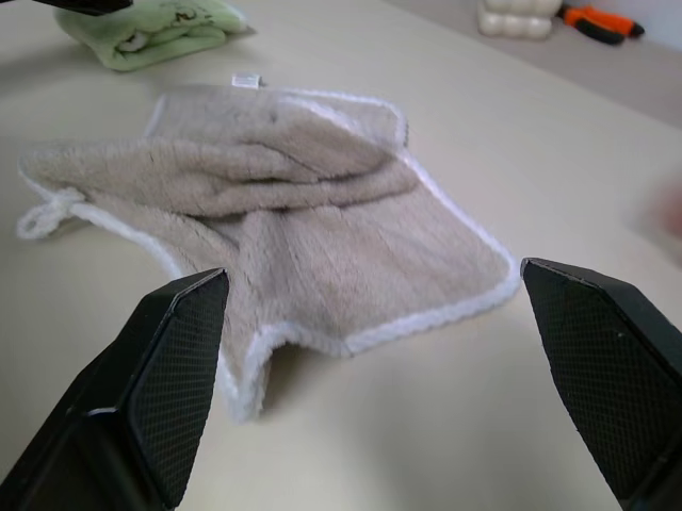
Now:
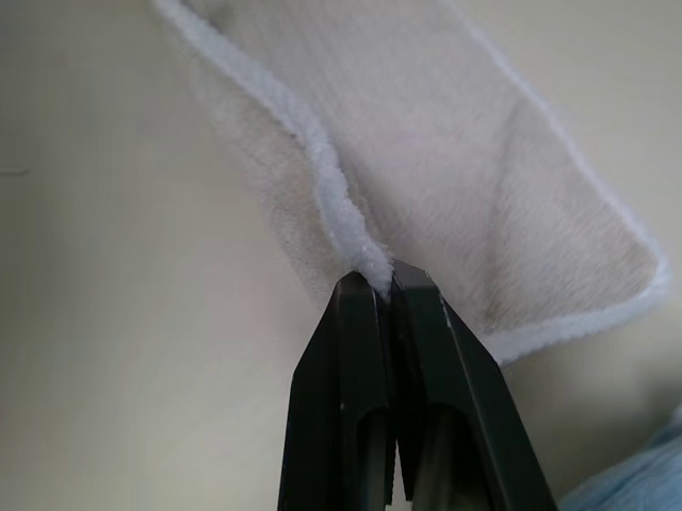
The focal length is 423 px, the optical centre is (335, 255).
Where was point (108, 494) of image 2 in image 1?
out of view
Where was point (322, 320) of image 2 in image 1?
on the gripper
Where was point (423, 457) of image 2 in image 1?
on the gripper
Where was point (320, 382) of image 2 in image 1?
on the gripper
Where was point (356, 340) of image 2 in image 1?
on the gripper
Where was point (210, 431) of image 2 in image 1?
out of view
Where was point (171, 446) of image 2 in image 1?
out of view
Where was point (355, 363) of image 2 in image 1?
on the gripper
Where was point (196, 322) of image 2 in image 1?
out of view
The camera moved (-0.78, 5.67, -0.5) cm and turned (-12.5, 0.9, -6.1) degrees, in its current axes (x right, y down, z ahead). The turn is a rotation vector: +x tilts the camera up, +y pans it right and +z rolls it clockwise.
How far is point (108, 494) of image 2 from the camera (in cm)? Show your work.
Match in image 1: out of view, so can't triangulate
Estimated depth ≈ 13.8 cm
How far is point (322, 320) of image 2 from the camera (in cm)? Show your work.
Match in image 1: it moves with the camera, so can't triangulate
Estimated depth ≈ 7.3 cm
